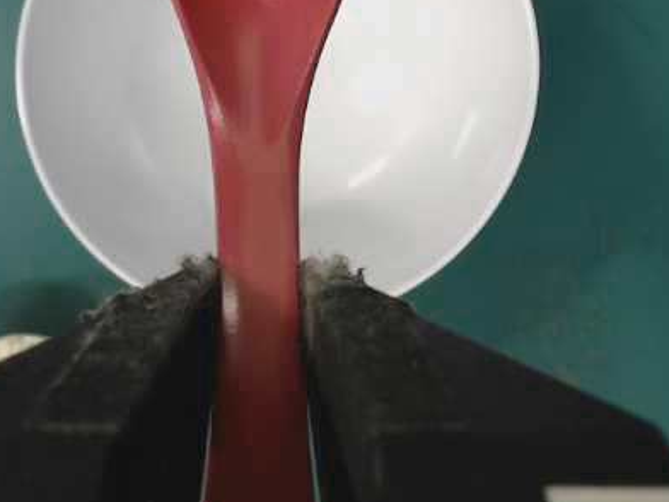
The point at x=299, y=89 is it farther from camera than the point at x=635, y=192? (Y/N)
N
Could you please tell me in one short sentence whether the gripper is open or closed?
The gripper is closed around the handle it is holding.
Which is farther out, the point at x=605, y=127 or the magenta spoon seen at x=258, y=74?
the point at x=605, y=127
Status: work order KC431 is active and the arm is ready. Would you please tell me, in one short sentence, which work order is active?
The active work order is KC431.
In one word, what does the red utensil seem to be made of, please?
Plastic
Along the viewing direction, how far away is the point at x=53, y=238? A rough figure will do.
roughly 15in
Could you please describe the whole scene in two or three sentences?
Two dark gripper fingers with worn, frayed tips are holding the handle of a red spoon. Beyond them is a shiny white bowl on a green surface. Small parts of other pale objects show near the bottom corners.
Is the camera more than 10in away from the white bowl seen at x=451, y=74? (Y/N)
Y
